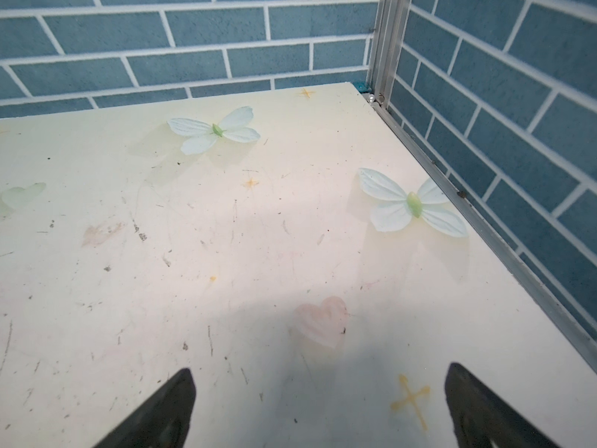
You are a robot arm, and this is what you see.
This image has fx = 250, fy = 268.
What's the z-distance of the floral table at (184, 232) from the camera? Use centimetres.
Roughly 22.0 cm from the viewpoint.
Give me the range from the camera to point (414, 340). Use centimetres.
Roughly 15.9 cm from the viewpoint.
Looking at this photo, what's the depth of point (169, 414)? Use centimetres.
7.8 cm.
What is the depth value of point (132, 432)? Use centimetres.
The camera is 6.6 cm from point (132, 432).
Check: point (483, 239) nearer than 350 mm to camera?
Yes
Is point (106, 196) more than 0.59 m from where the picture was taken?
No
